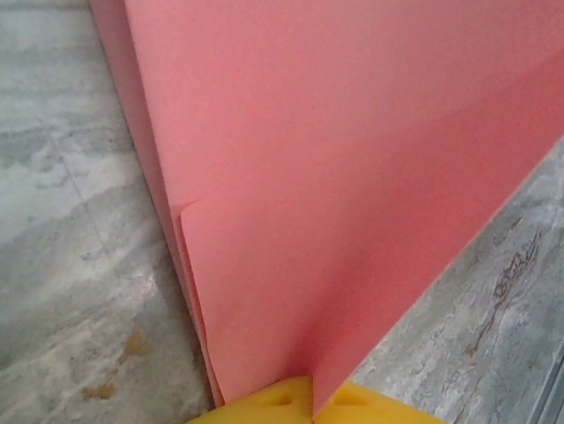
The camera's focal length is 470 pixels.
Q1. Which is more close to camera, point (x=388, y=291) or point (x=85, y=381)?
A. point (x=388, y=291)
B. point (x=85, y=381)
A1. B

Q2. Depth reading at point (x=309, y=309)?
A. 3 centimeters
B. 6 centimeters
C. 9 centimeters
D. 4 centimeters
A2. C

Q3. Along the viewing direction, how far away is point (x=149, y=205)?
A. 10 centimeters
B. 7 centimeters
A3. B

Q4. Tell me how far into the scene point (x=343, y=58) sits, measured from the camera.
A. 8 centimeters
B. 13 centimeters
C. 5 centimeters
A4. A

